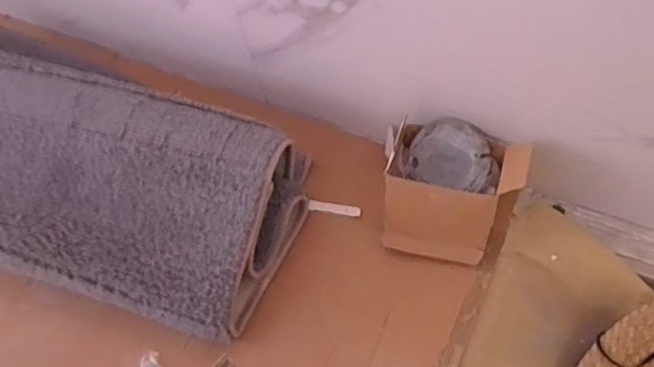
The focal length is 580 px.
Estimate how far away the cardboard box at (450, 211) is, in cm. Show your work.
Edge pixels: (385, 164), (525, 186)
Physical size ≈ 17.8 cm
Size in pixels = √((525 − 385)² + (186 − 164)²) = 142 px
Distance from the camera = focal length × physical size ÷ size in pixels = 580 × 17.8 ÷ 142 = 72.7 cm
